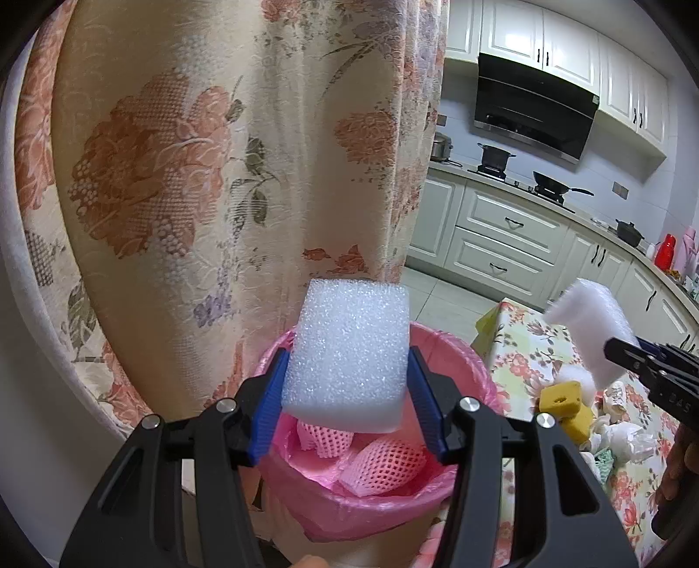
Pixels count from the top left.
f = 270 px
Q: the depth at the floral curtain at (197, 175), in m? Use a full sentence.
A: Measured from the camera, the floral curtain at (197, 175) is 0.111m away.
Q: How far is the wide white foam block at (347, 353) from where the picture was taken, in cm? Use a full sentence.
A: The distance between the lens and the wide white foam block at (347, 353) is 11.8cm.
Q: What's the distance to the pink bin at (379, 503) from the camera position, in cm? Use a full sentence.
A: Measured from the camera, the pink bin at (379, 503) is 14.0cm away.
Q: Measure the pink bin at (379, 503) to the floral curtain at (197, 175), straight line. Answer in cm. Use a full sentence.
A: Measured in 3D, the distance from the pink bin at (379, 503) to the floral curtain at (197, 175) is 22.7cm.
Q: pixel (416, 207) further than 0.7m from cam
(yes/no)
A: no
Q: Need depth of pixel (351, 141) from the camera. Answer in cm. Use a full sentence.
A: Relative to the camera, pixel (351, 141) sits at a depth of 25.2cm.
